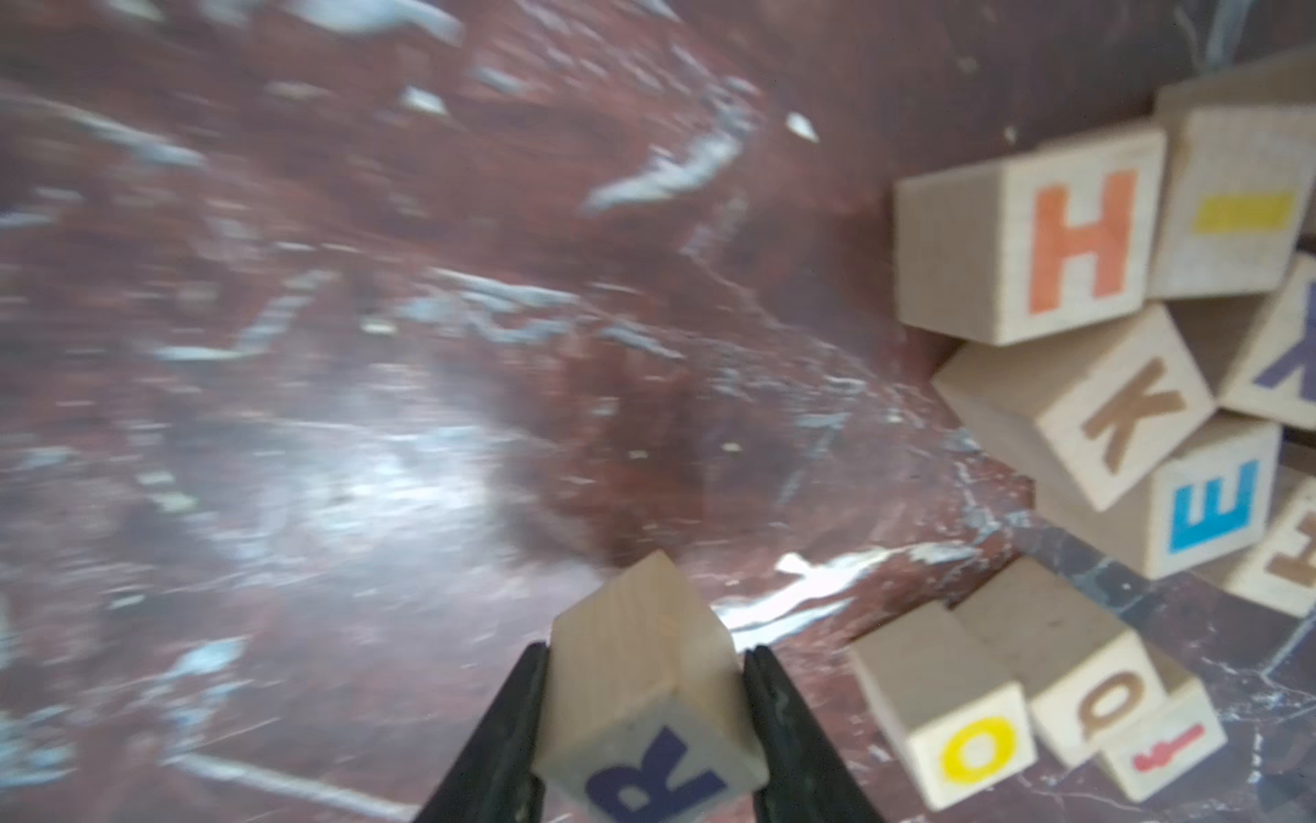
Question: Tell me how wide the plain block near (1076, 658) is. I need it in millimetres. Reply in plain English.
Answer: roughly 27 mm

Question: Could you check which is nearer to the camera, the plain block near (1076, 658) or the pale wooden letter block near (646, 744)? Reply in plain English.
Answer: the pale wooden letter block

